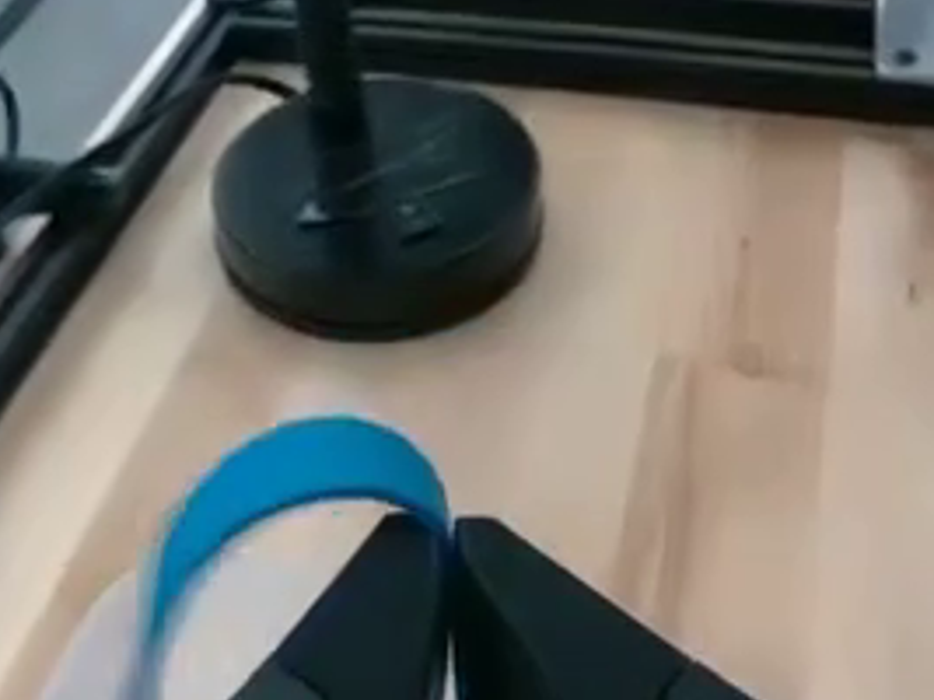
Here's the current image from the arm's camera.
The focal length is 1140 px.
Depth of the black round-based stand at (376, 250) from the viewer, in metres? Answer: 0.399 metres
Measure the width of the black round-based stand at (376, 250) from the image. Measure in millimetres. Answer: 120 millimetres
